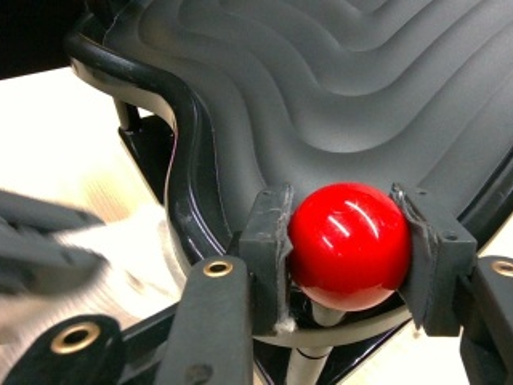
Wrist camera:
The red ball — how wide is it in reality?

28 mm.

